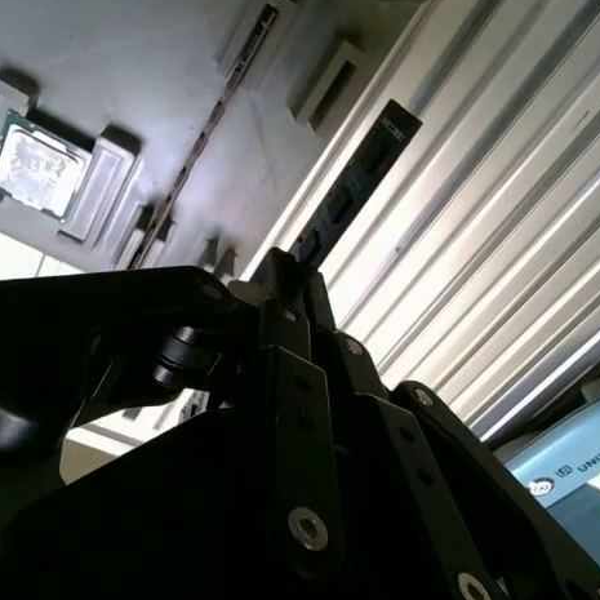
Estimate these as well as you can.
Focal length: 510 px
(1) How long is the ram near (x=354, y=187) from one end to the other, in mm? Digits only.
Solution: 49
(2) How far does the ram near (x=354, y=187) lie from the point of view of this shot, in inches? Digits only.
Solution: 5.3
